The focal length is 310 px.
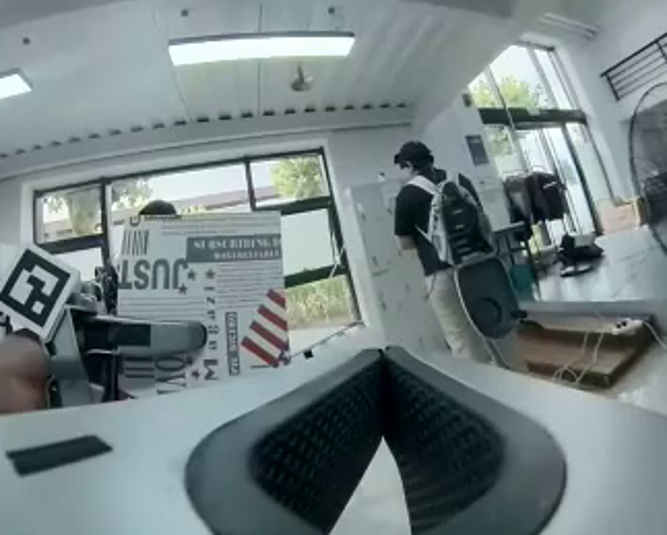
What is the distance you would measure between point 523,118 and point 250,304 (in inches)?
241.54

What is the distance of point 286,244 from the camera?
3760 millimetres

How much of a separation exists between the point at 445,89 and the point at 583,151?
4294mm

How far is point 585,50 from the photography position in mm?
4912

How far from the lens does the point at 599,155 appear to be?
16.155 ft

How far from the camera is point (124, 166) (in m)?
3.148

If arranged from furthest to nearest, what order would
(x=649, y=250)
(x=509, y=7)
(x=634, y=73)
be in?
(x=634, y=73) → (x=649, y=250) → (x=509, y=7)

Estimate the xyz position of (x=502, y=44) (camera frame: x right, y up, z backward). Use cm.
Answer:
(147.9, 193.1, -202.2)

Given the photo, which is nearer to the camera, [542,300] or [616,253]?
[542,300]

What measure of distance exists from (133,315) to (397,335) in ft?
9.851

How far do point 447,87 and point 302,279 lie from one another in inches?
111.21

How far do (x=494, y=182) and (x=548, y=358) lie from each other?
297.0 centimetres

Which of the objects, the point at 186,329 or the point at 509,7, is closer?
the point at 186,329

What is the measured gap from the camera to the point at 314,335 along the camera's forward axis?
1.906 meters

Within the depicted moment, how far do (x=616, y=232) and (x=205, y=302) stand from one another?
266.71 inches

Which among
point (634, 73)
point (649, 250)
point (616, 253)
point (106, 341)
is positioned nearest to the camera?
point (106, 341)

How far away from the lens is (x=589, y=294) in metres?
2.258

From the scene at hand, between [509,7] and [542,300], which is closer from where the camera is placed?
[509,7]

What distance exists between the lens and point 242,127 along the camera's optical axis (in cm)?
327.6

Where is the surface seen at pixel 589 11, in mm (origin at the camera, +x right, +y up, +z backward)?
(5888, 5690, -4119)

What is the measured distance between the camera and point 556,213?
3773mm

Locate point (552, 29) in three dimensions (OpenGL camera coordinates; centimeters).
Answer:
(496.5, 525.8, -466.2)

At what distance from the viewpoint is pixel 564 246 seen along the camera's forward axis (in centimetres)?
373.8
